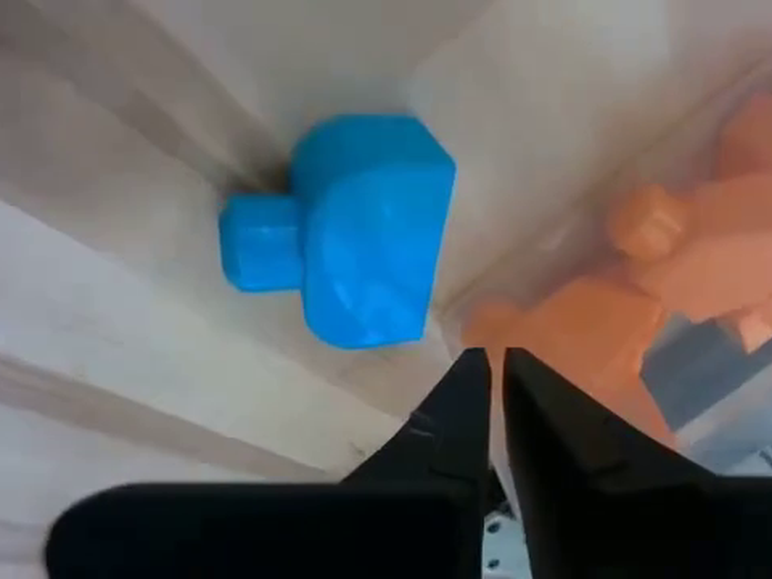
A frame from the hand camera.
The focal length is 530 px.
Question: How much jaw opening does the small blue block require?
Answer: About 2.4 in

